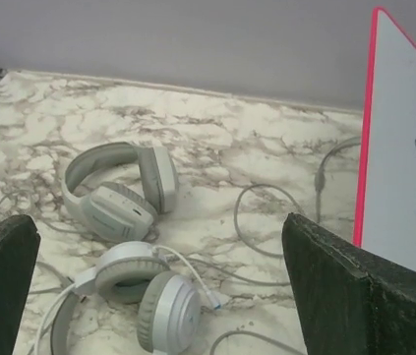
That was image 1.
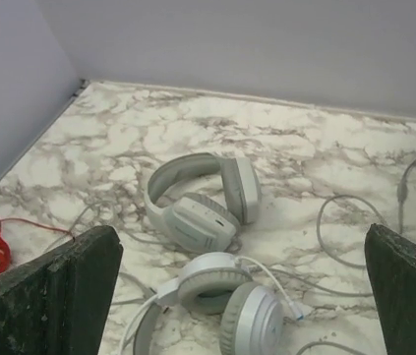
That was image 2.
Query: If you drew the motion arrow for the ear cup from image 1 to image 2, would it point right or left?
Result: Right.
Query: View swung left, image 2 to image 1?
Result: No.
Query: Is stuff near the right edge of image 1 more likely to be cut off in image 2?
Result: Yes.
